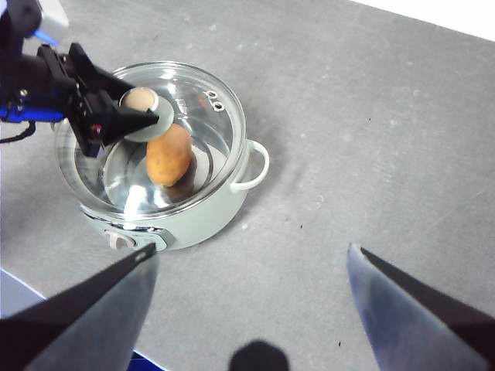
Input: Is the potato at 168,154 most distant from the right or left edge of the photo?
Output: right
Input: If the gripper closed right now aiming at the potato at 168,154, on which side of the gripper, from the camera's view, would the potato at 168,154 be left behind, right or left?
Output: left
